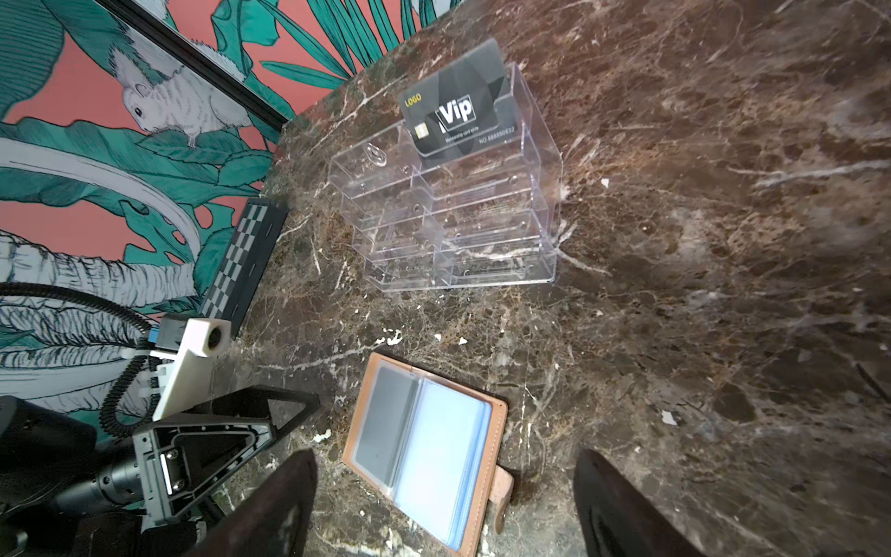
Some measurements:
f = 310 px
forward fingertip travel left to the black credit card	19.6 centimetres.
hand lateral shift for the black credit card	Right: 0.4 centimetres.
